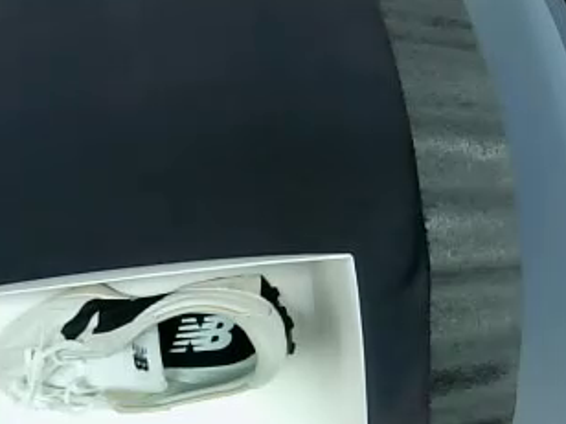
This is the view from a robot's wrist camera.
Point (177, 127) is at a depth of 0.362 metres.
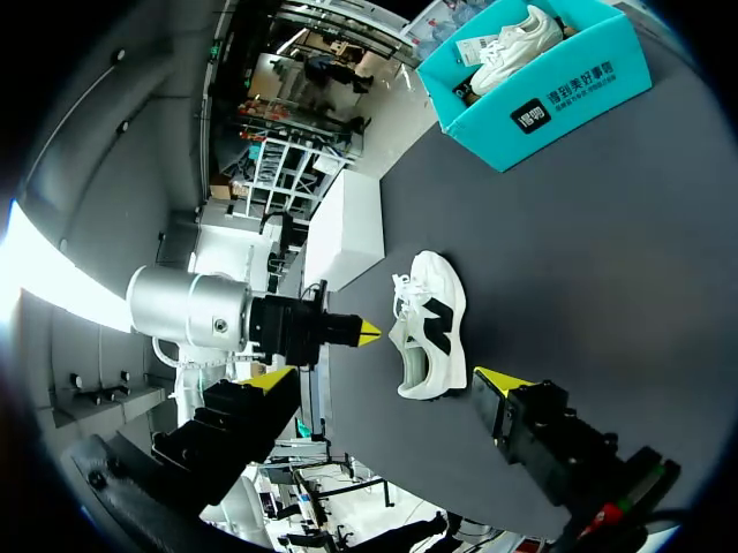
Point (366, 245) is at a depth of 0.680 metres.
